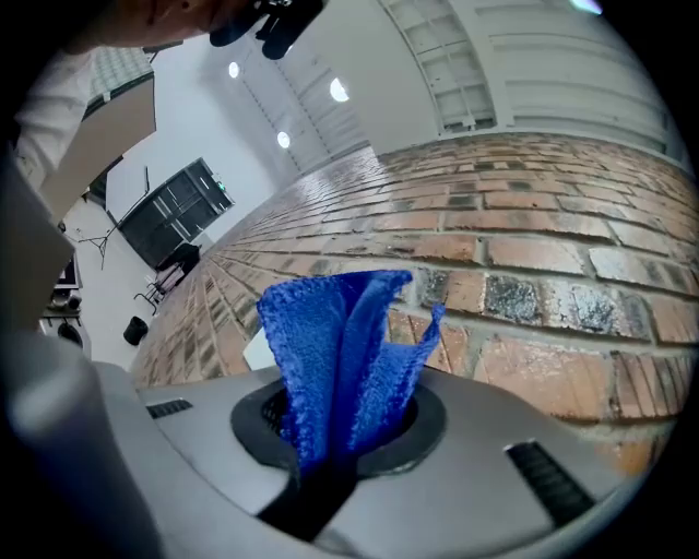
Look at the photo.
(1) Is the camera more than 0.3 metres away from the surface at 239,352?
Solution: No
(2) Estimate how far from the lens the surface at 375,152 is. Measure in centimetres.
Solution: 88.1 centimetres
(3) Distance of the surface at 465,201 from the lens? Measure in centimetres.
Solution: 21.9 centimetres
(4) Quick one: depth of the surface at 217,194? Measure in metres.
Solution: 3.153 metres
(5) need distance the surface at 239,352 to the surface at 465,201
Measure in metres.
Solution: 0.421 metres
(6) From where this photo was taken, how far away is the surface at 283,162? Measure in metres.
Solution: 3.839 metres
